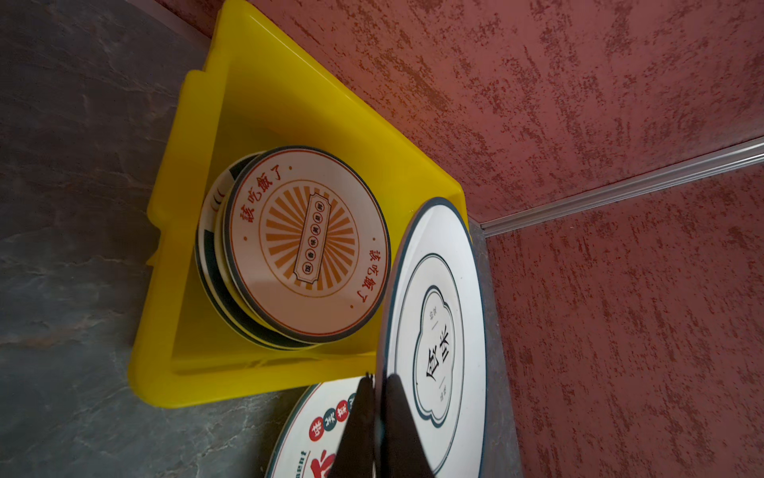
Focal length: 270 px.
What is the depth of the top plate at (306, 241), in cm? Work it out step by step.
Physical size ≈ 17.3 cm
Opposite edges: (278, 148), (335, 339)
Size in the image = √((335 - 278)² + (339 - 148)²) = 199 px
Depth = focal length · physical size / size in the image = 270 · 17.3 / 199 = 23.5 cm
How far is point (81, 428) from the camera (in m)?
0.158
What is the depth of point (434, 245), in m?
0.176
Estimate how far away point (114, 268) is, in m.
0.184
